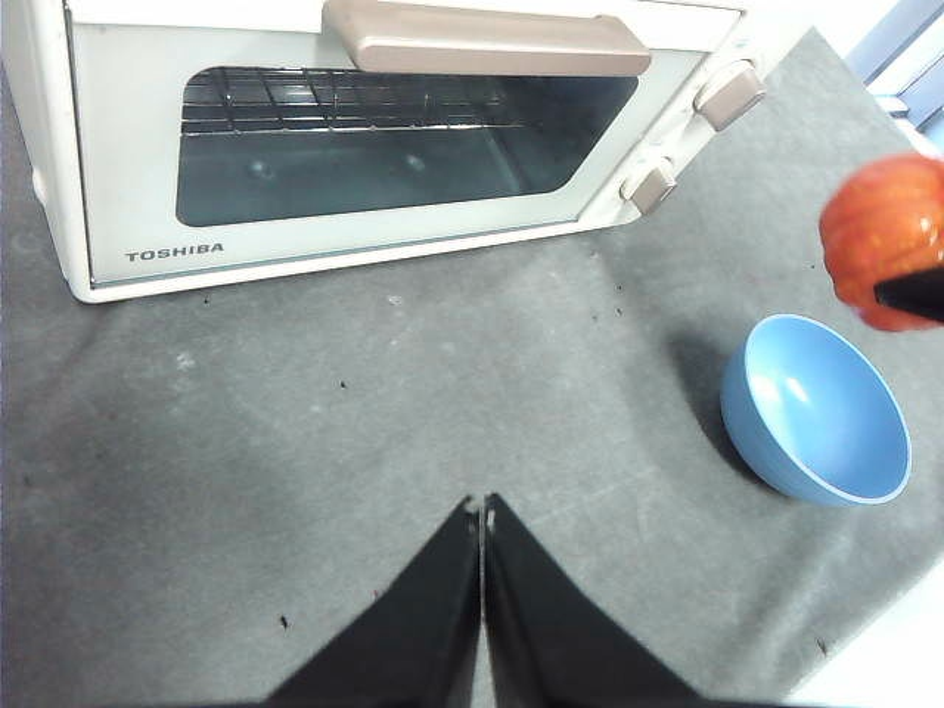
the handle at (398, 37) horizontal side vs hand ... left
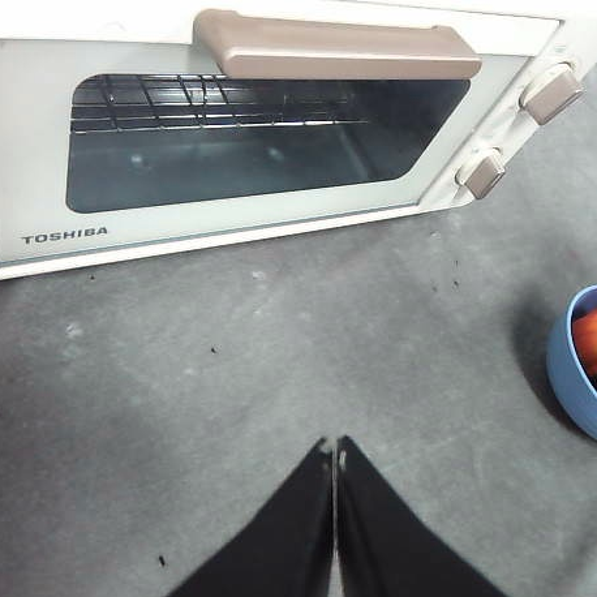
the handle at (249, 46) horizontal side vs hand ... left
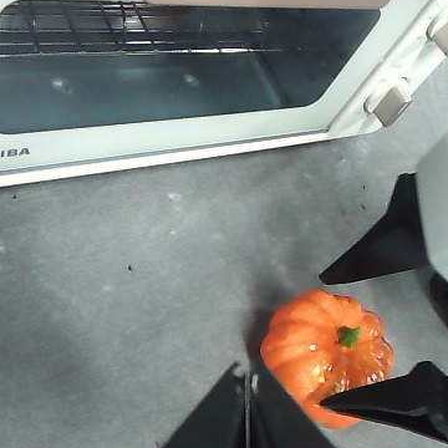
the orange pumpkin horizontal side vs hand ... right
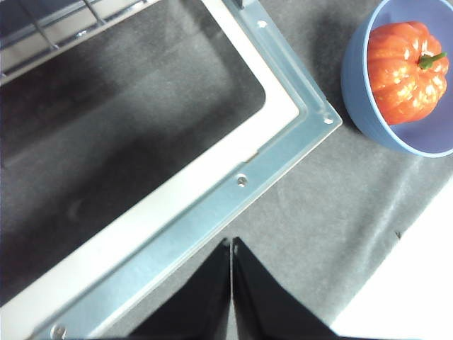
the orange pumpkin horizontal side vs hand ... right
